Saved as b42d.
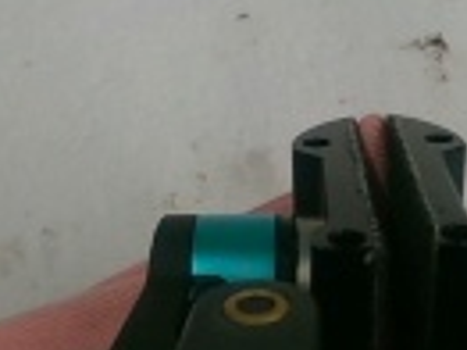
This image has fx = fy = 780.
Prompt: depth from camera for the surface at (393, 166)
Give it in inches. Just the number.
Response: 4.3

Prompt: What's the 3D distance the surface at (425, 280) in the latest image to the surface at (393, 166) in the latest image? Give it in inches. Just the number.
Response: 1.2

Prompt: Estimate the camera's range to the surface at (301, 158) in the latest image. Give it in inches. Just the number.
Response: 4.5

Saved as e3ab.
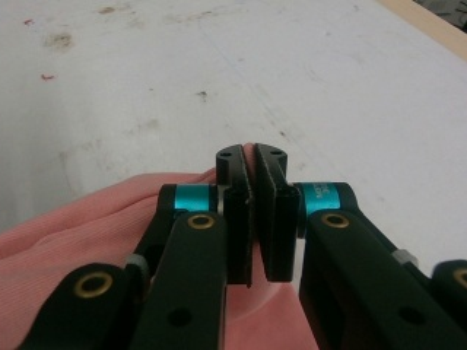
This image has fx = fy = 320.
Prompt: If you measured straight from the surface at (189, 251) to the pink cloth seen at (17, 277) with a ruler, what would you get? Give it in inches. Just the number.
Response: 4.1

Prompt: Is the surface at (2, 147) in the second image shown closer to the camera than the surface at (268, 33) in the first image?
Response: Nope.

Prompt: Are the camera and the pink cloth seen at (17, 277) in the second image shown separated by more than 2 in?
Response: Yep.

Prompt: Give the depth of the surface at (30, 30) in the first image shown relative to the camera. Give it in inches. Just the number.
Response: 7.1

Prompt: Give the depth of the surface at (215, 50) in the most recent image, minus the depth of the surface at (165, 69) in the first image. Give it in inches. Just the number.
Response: 5.0

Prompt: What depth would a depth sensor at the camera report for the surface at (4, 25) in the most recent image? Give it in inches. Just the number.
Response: 12.1

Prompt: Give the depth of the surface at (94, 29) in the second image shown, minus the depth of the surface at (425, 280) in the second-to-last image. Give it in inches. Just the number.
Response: 8.9

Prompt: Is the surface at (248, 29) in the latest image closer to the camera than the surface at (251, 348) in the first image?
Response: Nope.

